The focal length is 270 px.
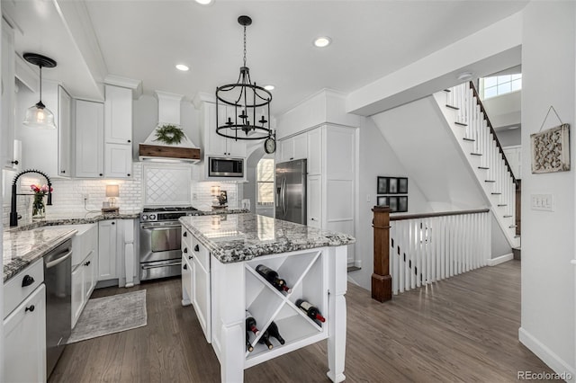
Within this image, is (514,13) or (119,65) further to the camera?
(119,65)

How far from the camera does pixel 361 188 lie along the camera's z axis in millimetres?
4301

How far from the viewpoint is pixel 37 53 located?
238 cm

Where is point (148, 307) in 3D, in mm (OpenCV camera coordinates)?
(-1487, 1229, 2877)

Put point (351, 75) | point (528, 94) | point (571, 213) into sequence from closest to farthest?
point (571, 213)
point (528, 94)
point (351, 75)

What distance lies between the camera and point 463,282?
3.63m

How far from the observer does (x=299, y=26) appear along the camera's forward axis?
2.46 meters

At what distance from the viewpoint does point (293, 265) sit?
1765 millimetres

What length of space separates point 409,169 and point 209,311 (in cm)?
440

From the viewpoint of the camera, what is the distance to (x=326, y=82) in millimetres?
3670

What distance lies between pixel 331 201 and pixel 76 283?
3.08m

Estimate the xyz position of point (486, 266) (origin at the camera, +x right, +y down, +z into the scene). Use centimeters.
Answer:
(322, 122, 439)

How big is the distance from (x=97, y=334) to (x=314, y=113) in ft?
12.1

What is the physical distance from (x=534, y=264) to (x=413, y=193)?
3297 mm

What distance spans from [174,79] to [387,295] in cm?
381

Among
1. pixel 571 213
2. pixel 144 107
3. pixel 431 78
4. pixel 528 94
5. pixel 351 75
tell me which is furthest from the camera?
pixel 144 107

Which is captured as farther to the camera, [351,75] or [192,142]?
[192,142]

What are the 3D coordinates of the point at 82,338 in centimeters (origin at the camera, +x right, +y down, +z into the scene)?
(-171, 123, 226)

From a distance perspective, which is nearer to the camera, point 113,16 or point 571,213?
point 571,213

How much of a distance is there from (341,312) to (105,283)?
324cm

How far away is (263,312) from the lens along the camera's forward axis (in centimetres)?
165

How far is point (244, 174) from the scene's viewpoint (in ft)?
14.9

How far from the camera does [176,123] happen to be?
14.3ft
